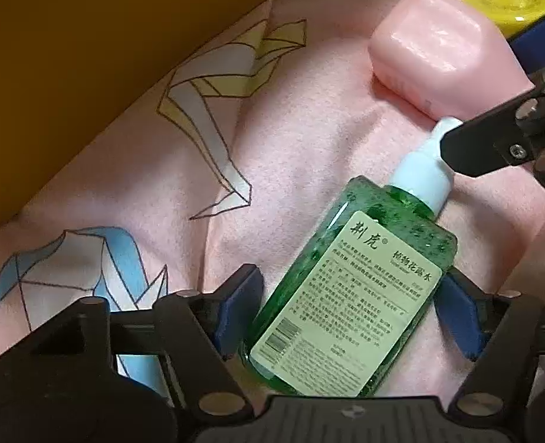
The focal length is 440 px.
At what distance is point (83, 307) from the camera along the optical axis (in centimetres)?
9.6

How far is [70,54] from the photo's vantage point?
0.392 feet

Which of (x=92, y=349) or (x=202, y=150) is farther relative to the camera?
(x=202, y=150)

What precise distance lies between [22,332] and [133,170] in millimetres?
75

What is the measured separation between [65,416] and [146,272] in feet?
0.319

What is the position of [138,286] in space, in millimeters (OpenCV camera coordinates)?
(-49, 24, 154)

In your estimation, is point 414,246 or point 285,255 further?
point 285,255

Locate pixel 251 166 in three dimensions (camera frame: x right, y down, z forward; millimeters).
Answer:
(-8, -21, 165)

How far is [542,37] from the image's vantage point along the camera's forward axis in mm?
132

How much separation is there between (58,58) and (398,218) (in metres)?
0.115

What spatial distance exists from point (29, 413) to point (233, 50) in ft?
0.497

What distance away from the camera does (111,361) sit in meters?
0.076

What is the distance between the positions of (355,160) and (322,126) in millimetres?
18

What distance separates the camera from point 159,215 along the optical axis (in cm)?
15.7

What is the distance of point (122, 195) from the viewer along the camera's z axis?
15.8 centimetres

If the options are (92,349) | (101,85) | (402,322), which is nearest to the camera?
(92,349)

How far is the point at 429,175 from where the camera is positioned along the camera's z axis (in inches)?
5.38

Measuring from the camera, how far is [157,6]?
0.131 m

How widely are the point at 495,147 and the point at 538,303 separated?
4.7 centimetres

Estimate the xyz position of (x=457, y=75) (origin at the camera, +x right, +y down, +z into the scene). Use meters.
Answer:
(0.064, -0.051, 0.139)

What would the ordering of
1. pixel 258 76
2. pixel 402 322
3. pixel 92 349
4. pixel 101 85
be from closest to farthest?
pixel 92 349
pixel 402 322
pixel 101 85
pixel 258 76

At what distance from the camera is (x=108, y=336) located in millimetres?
84

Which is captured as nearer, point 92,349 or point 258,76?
point 92,349
